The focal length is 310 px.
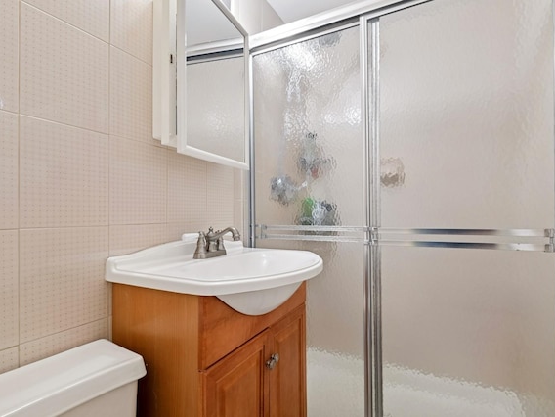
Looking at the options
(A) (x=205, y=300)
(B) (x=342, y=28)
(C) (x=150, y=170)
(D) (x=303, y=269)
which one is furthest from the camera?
(B) (x=342, y=28)

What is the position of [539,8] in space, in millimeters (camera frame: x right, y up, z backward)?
(960, 731, -1148)

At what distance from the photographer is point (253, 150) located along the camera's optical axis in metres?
1.76

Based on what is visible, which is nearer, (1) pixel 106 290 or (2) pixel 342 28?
(1) pixel 106 290

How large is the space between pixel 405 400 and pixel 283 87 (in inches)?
62.2

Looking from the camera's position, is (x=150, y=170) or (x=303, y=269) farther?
(x=150, y=170)

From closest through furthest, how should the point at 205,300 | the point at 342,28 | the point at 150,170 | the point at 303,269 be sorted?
the point at 205,300 < the point at 303,269 < the point at 150,170 < the point at 342,28

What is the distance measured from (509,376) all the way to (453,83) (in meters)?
1.16

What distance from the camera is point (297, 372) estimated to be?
1240mm

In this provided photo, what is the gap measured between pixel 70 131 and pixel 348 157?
1.09m

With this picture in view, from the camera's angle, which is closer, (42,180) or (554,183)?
(42,180)

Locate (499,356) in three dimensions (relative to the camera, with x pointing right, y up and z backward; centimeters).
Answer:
(86, -57, -122)

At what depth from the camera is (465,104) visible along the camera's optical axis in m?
1.25

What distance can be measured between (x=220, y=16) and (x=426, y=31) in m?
0.89

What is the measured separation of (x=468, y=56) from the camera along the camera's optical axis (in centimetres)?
125

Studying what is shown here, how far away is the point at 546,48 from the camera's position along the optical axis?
3.77 feet

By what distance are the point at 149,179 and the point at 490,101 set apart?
1.32 metres

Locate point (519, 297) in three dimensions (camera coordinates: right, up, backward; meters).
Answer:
(0.92, -0.34, -1.19)

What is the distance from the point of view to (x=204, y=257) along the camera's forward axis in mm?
1212

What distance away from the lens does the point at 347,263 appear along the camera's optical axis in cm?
149

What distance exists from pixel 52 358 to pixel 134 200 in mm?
490

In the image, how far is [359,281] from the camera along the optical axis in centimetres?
146

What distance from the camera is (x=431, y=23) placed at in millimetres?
1306
